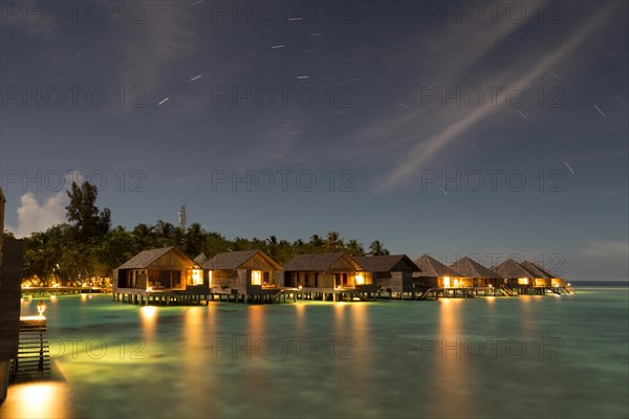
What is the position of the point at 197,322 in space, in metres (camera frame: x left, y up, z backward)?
(7.85, -7.57, -36.06)

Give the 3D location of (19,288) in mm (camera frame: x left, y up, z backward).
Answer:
(7932, -2127, -14438)

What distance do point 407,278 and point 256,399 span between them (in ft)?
177

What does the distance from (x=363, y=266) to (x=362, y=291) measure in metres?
8.87

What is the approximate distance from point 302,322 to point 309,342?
1052cm

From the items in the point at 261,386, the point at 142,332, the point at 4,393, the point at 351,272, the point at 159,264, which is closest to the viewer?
the point at 4,393

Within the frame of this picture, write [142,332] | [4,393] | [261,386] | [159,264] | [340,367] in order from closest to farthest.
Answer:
[4,393], [261,386], [340,367], [142,332], [159,264]

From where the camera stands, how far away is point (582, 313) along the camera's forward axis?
52.0 meters

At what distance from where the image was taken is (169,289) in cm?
5238

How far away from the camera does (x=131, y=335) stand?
28547mm

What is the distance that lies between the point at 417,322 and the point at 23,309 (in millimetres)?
34697

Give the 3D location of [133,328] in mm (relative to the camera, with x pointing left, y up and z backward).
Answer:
(10837, -7130, -32188)

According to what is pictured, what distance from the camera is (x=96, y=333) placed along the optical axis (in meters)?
29.4

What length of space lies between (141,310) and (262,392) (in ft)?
112

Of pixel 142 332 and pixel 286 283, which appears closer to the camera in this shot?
pixel 142 332

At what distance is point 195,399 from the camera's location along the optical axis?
580 inches

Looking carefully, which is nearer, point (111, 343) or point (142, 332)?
point (111, 343)

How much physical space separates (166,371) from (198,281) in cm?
3914

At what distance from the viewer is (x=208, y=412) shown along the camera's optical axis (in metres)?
13.6

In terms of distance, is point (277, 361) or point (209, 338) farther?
point (209, 338)

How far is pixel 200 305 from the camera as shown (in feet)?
176

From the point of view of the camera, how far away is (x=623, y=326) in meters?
40.1

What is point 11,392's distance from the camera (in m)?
14.3
